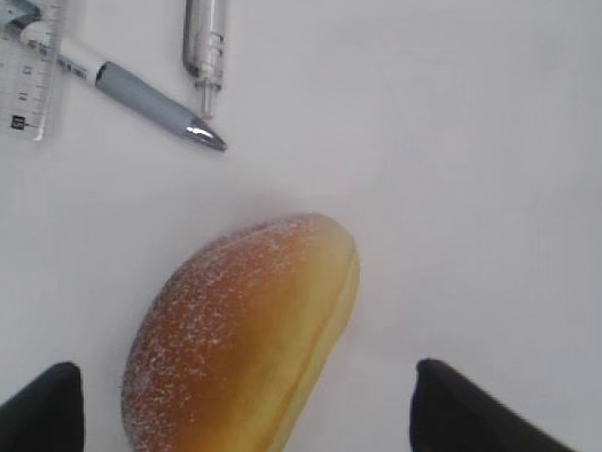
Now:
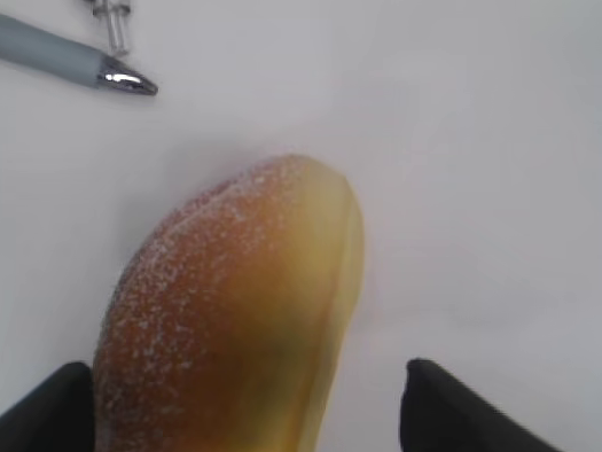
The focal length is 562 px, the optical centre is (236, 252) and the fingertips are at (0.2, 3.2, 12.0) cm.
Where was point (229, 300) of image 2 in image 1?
[255, 301]
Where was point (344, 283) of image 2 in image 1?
[339, 310]
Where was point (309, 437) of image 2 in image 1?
[289, 421]
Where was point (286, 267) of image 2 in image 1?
[300, 288]
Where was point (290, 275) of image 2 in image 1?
[302, 294]
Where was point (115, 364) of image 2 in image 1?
[165, 330]
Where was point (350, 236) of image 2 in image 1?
[349, 278]
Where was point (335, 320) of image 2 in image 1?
[327, 336]
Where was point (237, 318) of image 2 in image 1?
[259, 315]
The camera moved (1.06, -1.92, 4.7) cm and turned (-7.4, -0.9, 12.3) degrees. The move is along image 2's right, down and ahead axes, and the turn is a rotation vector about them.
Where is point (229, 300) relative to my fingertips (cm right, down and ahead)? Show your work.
Match in image 1: (255, 301)
Lens distortion: small
Without the rotation = (255, 301) rotated by (7.4, 0.9, -12.3) degrees = (266, 223)
Disparity in y = 223 - 300 = -77 px
Pixels from centre = 223 - 252 = -29 px
Depth = (focal length * move down - pixels from centre * move ahead) / disparity = (562 * (-1.92) - (-29) * 4.7) / (-77) = (-1079.04 - (-136.3)) / (-77) = -942.74 / (-77) = 12.2 cm
Right of the camera = (x - centre x) * depth / focal length = (229 - 236) * 12.2 / 562 = -0.2 cm
Down from the camera = (y - centre y) * depth / focal length = (300 - 252) * 12.2 / 562 = 1.0 cm
Offset = (right, down, depth) - fingertips = (-0.2, 1.0, 12.2) - (0.2, 3.2, 12.0) = (-0.4, -2.2, 0.2) cm
Between the fingers? no
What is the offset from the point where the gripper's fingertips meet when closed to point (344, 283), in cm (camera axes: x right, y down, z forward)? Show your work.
Match in image 1: (339, 310)
Lens distortion: small
Without the rotation = (339, 310) rotated by (7.4, 0.9, -12.3) degrees = (350, 214)
Disparity in y = 214 - 283 = -69 px
Pixels from centre = 214 - 252 = -38 px
Depth = (focal length * move down - pixels from centre * move ahead) / disparity = (562 * (-1.92) - (-38) * 4.7) / (-69) = (-1079.04 - (-178.6)) / (-69) = -900.44 / (-69) = 13.0 cm
Right of the camera = (x - centre x) * depth / focal length = (344 - 236) * 13.0 / 562 = 2.5 cm
Down from the camera = (y - centre y) * depth / focal length = (283 - 252) * 13.0 / 562 = 0.7 cm
Offset = (right, down, depth) - fingertips = (2.5, 0.7, 13.0) - (0.2, 3.2, 12.0) = (2.3, -2.5, 1.0) cm
Between the fingers? no
